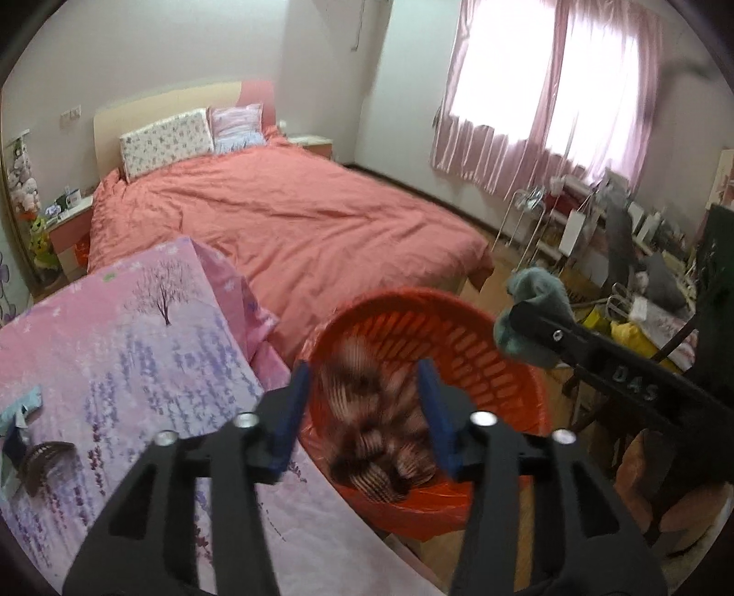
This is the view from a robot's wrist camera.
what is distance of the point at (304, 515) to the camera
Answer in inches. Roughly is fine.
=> 6 in
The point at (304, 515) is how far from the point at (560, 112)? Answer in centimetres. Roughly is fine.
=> 234 cm
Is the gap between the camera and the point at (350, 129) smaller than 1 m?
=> no
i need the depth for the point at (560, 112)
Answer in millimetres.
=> 1294 mm
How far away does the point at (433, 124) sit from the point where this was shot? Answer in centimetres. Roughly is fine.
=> 211 cm
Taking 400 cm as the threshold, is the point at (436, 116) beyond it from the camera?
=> no
